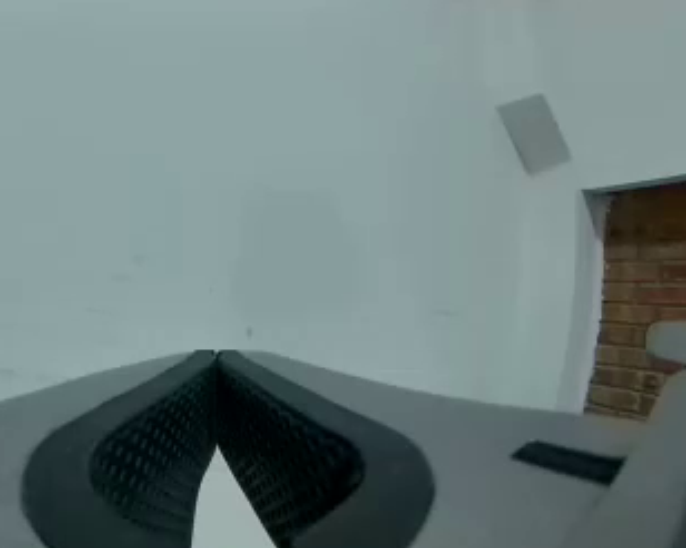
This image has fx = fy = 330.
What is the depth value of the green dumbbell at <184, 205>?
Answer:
no green dumbbell in view
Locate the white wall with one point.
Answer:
<157, 110>
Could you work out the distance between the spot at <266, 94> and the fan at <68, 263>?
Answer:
not in the image
